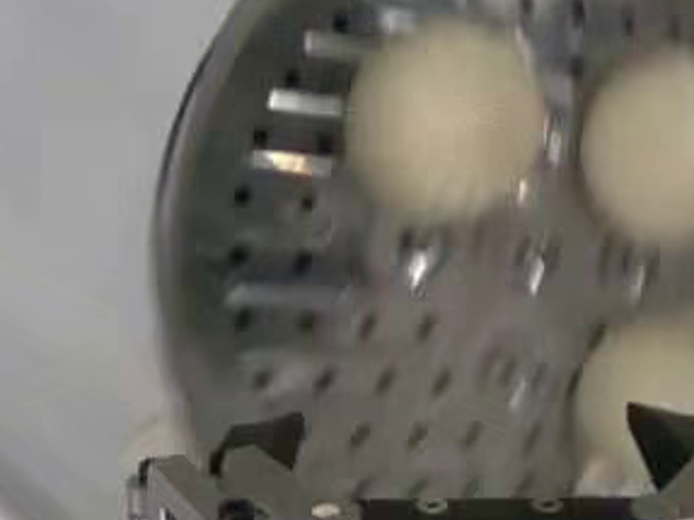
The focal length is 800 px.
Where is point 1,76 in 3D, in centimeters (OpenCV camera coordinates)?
(-17.4, -9.3, 42.2)

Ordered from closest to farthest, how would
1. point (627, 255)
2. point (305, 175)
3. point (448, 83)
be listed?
point (448, 83)
point (305, 175)
point (627, 255)

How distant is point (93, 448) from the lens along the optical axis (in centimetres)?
45.0

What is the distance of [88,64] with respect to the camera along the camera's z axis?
1.411 feet

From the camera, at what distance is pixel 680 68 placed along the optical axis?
1.019 feet

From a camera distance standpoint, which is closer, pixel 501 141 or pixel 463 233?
pixel 501 141

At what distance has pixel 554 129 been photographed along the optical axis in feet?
1.09

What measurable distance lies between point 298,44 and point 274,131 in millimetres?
34

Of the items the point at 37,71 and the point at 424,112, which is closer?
the point at 424,112

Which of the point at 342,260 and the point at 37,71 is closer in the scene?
the point at 342,260

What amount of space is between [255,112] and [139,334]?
0.19 meters

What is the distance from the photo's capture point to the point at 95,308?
443mm

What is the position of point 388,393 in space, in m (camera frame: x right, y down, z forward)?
(0.018, 0.054, 0.328)

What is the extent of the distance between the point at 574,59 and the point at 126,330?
0.900 ft

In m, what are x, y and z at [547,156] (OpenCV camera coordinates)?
(0.086, -0.044, 0.332)

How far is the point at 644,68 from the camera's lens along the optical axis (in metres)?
0.32

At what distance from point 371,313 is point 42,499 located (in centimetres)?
23.8

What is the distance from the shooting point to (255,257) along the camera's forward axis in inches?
12.13

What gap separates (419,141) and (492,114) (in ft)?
0.09

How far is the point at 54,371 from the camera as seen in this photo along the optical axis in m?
0.44

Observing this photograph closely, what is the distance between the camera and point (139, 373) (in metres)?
0.45

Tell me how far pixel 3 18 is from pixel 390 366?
26.9 centimetres

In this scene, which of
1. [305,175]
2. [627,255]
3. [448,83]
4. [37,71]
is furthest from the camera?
[37,71]
